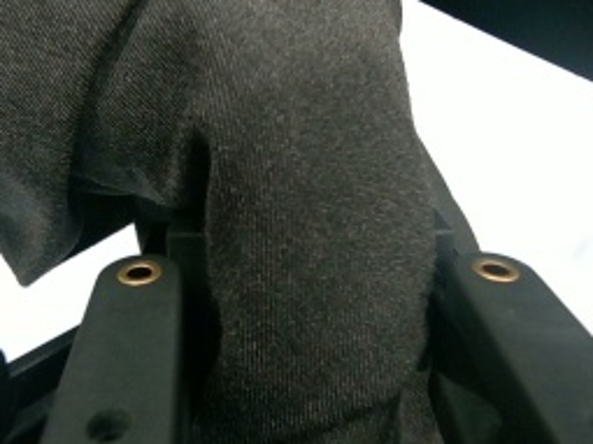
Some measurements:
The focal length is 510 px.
Question: Is it the case that pixel (x=231, y=363) is closer to the camera than pixel (x=17, y=345)? Answer yes or no.
Answer: yes

Question: At what distance from the camera does pixel (x=29, y=370) appear?
Answer: 66 millimetres

Question: How far is pixel (x=24, y=10) located from the cloth at (x=303, y=235)?
Answer: 52 millimetres

Question: Let me know the depth of the cloth at (x=303, y=235).
Answer: 74 millimetres

